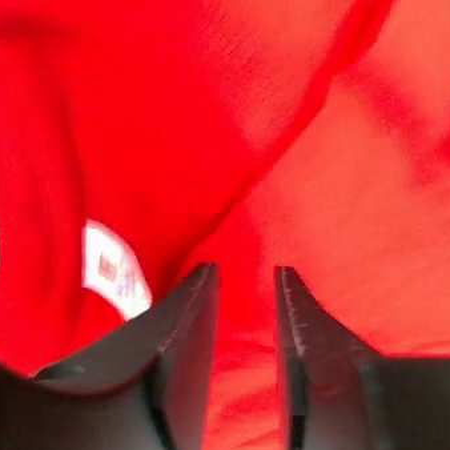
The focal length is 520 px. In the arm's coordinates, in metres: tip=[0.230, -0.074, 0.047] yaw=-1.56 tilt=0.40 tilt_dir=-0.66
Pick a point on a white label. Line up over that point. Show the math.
White label: at (115, 266)
Where the gripper would land: (224, 219)
Gap right in the image ≈ -0.037 m
Gap up in the image ≈ -0.015 m
Image right, in the arm's axes = (cos(yaw), sin(yaw)) = (cos(-1.56), sin(-1.56)) = (0.011, -1.000)
Image up, in the arm's axes = (-sin(yaw), cos(yaw)) = (1.000, 0.011)
Move = gap right × image right + gap up × image up = -0.037 × (0.011, -1.000) + (-0.015) × (1.000, 0.011) = (-0.015, 0.037) m
Goal = tip + move = (0.230, -0.074) + (-0.015, 0.037) = (0.215, -0.037) m
Length of the move = √((-0.015)² + 0.037²) = 0.040 m
Lined up already (within 0.02 m)? 0.040 ≥ 0.02, so no
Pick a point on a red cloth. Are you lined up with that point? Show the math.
Red cloth: at (446, 93)
Where the gripper would land: (224, 219)
Gap right in the image ≈ 0.071 m
Gap up in the image ≈ 0.039 m
Image right, in the arm's axes = (cos(yaw), sin(yaw)) = (cos(-1.56), sin(-1.56)) = (0.011, -1.000)
Image up, in the arm's axes = (-sin(yaw), cos(yaw)) = (1.000, 0.011)
Move = gap right × image right + gap up × image up = 0.071 × (0.011, -1.000) + 0.039 × (1.000, 0.011) = (0.040, -0.071) m
Goal = tip + move = (0.230, -0.074) + (0.040, -0.071) = (0.270, -0.145) m
Length of the move = √(0.040² + (-0.071)²) = 0.081 m
Lined up (within 0.02 m)? 0.081 ≥ 0.02, so no
